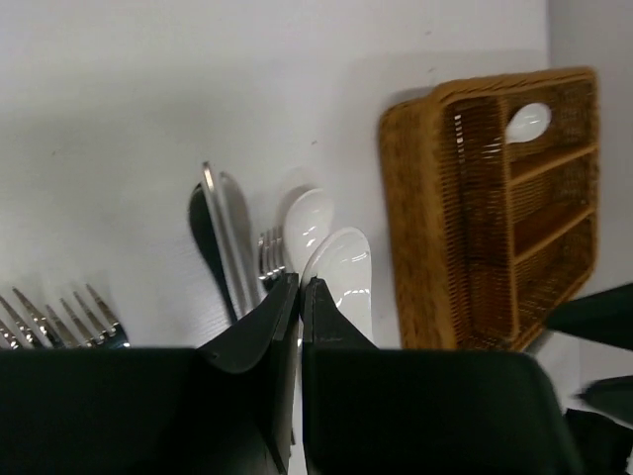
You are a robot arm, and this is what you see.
Q: Is the white soup spoon at pixel x=342, y=277 more remote from the camera than the surface at x=144, y=14? (yes/no)
A: No.
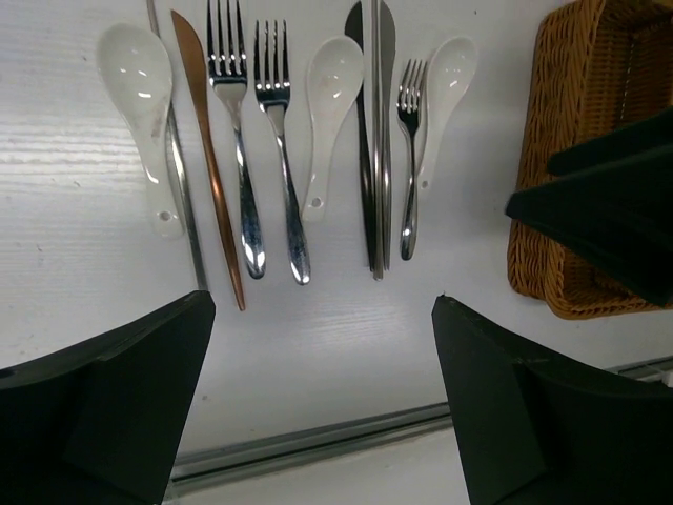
Q: Is the surface at x=372, y=430 more remote from the camera than the copper-coloured knife at pixel x=197, y=85? (yes/no)
A: Yes.
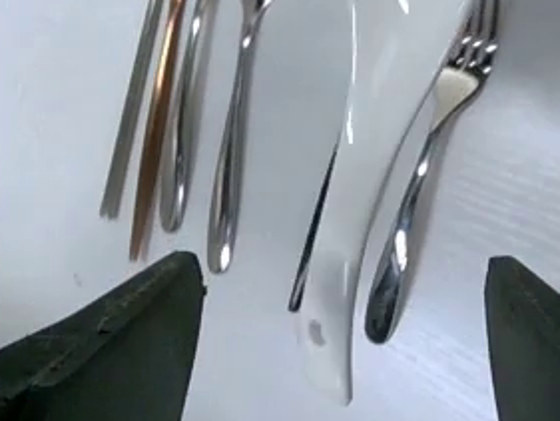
Q: Is the surface at x=160, y=348 more remote from the camera than the spoon at pixel x=383, y=56? (yes/no)
A: No.
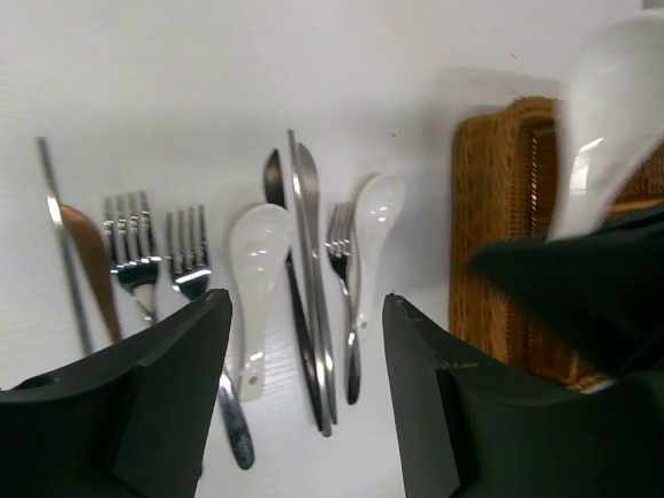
Q: Is the surface at x=441, y=107 more remote from the camera than the white soup spoon at pixel x=258, y=260? (yes/no)
A: Yes.
